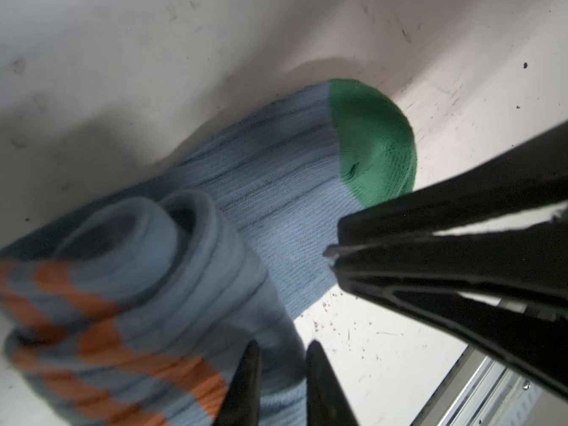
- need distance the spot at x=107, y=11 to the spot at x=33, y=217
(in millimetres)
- 68 mm
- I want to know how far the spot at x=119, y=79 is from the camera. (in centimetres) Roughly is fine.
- 9 cm
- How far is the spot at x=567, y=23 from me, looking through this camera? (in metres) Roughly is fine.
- 0.21 m
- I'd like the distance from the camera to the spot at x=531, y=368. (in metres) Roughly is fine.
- 0.07 m
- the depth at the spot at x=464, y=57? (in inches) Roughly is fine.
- 7 in
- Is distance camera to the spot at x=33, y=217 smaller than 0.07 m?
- no
